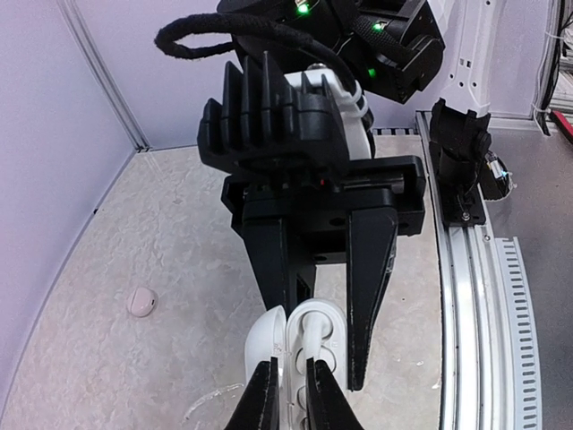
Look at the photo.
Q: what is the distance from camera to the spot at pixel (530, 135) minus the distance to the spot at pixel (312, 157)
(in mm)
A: 411 millimeters
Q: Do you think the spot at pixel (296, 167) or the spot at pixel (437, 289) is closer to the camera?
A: the spot at pixel (296, 167)
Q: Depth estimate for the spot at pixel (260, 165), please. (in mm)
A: 102 millimeters
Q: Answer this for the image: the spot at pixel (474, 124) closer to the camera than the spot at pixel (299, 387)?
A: no
